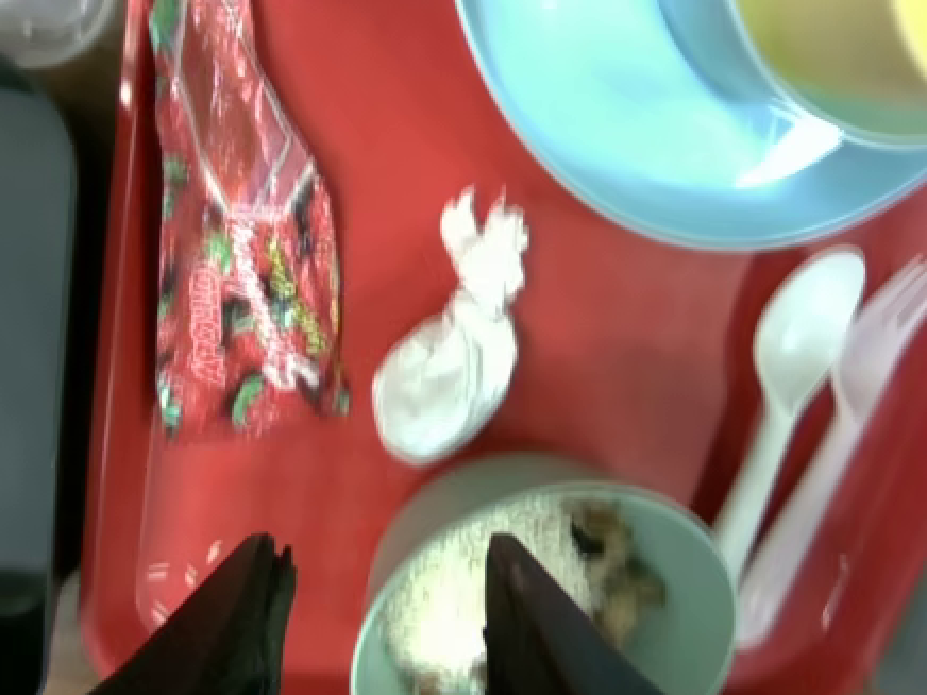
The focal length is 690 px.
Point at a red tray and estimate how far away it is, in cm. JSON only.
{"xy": [634, 396], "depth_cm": 23.3}
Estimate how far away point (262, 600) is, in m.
0.080
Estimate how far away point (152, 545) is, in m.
0.224
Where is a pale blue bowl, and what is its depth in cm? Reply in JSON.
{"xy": [668, 132], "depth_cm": 20.3}
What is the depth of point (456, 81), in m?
0.195
